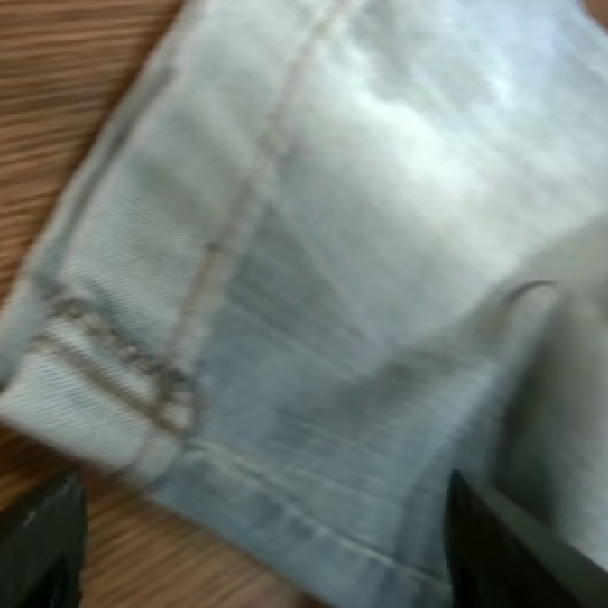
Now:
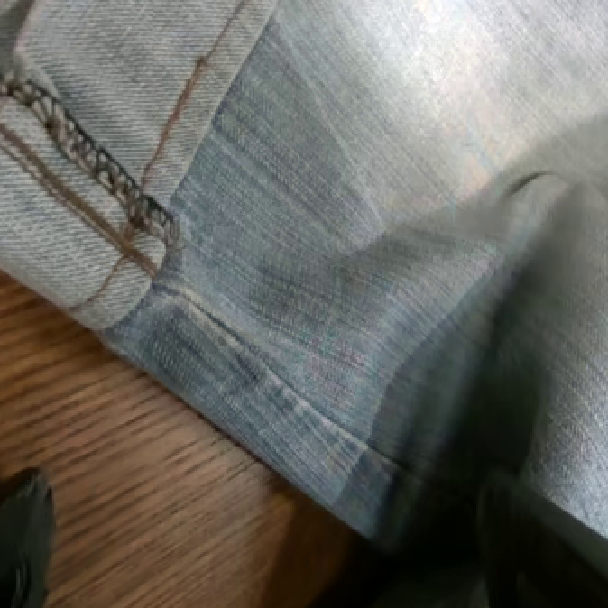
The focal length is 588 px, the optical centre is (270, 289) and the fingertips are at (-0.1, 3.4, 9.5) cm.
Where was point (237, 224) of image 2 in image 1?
[253, 374]
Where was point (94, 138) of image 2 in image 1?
[127, 328]
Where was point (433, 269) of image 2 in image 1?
[436, 389]
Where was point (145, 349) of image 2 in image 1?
[179, 498]
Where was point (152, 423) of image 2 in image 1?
[189, 555]
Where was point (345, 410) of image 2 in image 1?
[365, 529]
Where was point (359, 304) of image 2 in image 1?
[368, 431]
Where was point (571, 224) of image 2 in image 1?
[565, 330]
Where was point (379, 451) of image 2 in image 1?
[404, 562]
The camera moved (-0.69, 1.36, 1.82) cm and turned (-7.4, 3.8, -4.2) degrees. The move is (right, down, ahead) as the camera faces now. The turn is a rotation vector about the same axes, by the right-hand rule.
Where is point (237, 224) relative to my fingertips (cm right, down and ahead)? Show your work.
In image 1: (253, 374)
Lens distortion: small
Corrected for the turn = (253, 374) rotated by (7.4, -3.8, 4.2) degrees = (211, 295)
Disparity in y = 295 - 224 = 71 px
Pixels from centre = 295 - 289 = 6 px
Depth = (focal length * move down - pixels from centre * move ahead) / disparity = (588 * 1.36 - 6 * 1.82) / 71 = (799.68 - 10.92) / 71 = 788.76 / 71 = 11.1 cm
Right of the camera = (x - centre x) * depth / focal length = (237 - 270) * 11.1 / 588 = -0.6 cm
Down from the camera = (y - centre y) * depth / focal length = (224 - 289) * 11.1 / 588 = -1.2 cm
From the fingertips = (right, down, depth) - fingertips = (-0.6, -1.2, 11.1) - (-0.1, 3.4, 9.5) = (-0.5, -4.6, 1.6) cm
Between the fingers? no
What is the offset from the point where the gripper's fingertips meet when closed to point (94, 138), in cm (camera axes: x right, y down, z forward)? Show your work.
In image 1: (127, 328)
Lens distortion: small
Corrected for the turn = (127, 328) rotated by (7.4, -3.8, 4.2) degrees = (85, 240)
Disparity in y = 240 - 138 = 102 px
Pixels from centre = 240 - 289 = -49 px
Depth = (focal length * move down - pixels from centre * move ahead) / disparity = (588 * 1.36 - (-49) * 1.82) / 102 = (799.68 - (-89.18)) / 102 = 888.86 / 102 = 8.7 cm
Right of the camera = (x - centre x) * depth / focal length = (94 - 270) * 8.7 / 588 = -2.6 cm
Down from the camera = (y - centre y) * depth / focal length = (138 - 289) * 8.7 / 588 = -2.2 cm
From the fingertips = (right, down, depth) - fingertips = (-2.6, -2.2, 8.7) - (-0.1, 3.4, 9.5) = (-2.5, -5.6, -0.8) cm
Between the fingers? no
